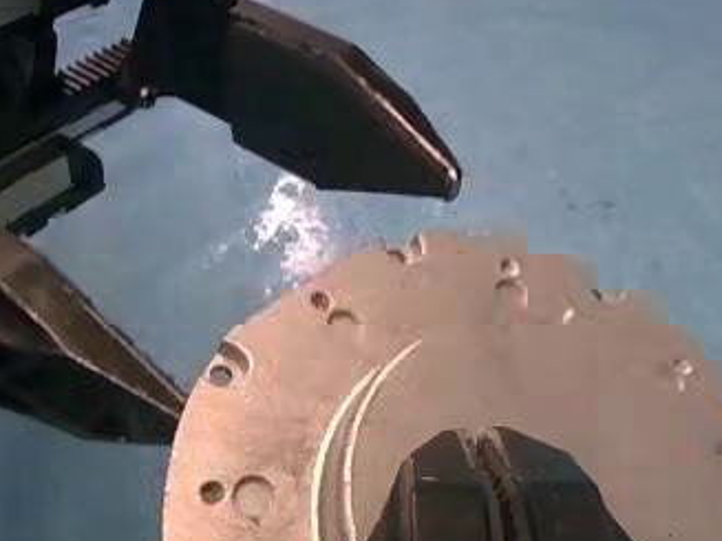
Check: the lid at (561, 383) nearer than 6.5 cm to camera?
No.
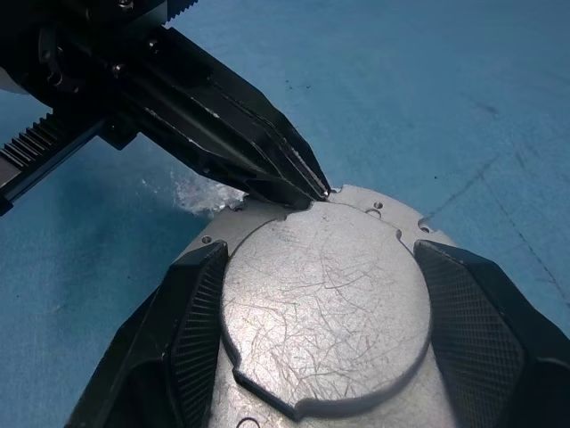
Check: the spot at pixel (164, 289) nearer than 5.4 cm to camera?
No.
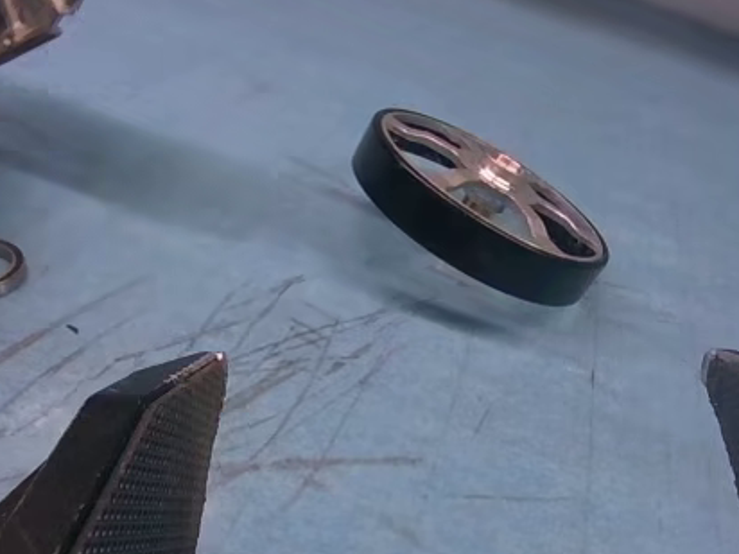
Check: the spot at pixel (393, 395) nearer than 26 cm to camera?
Yes.
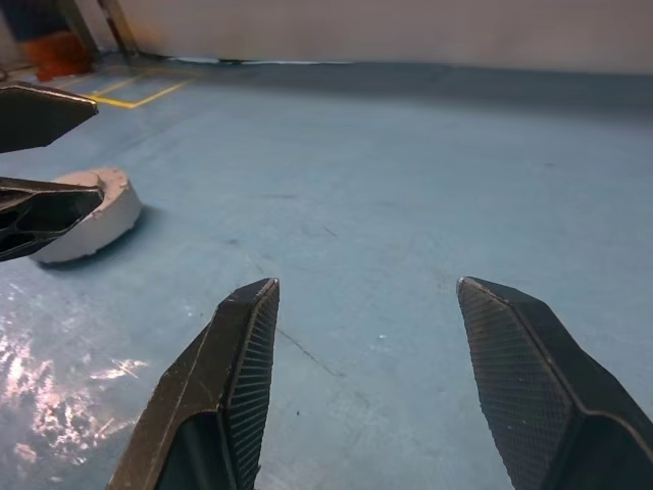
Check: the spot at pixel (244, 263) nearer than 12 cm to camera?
No.
